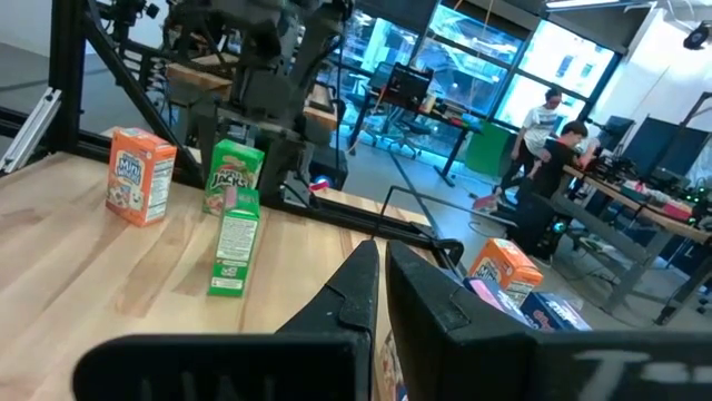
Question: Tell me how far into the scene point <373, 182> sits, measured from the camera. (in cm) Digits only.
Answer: 355.0

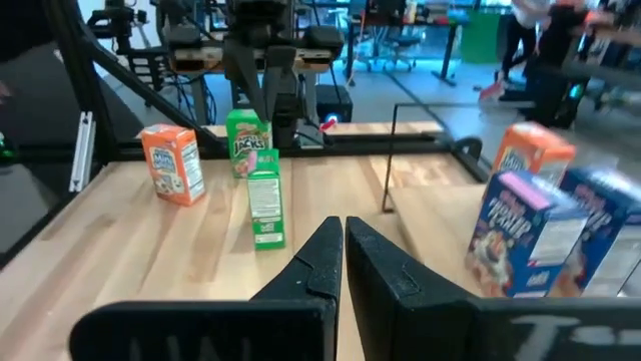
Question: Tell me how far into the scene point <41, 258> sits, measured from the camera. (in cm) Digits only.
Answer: 43.6

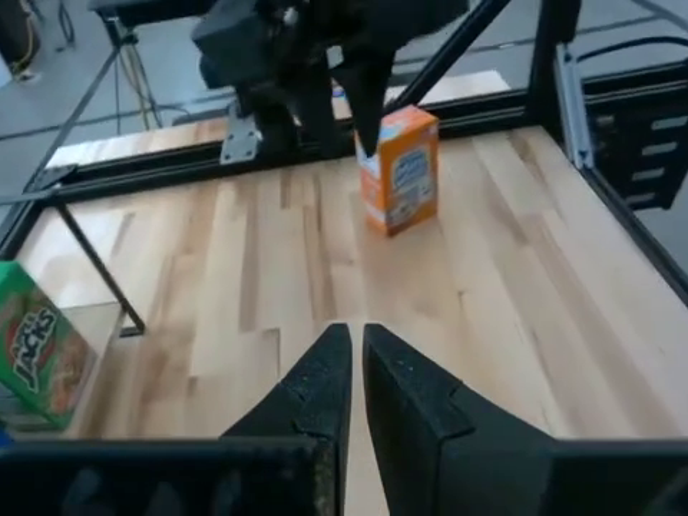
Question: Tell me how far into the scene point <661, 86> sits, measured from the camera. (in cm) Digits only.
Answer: 64.1

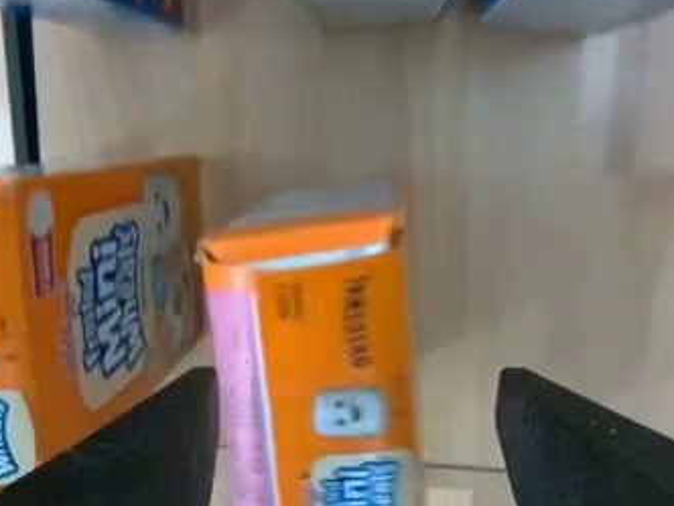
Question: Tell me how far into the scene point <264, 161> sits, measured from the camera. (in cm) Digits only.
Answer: 24.5

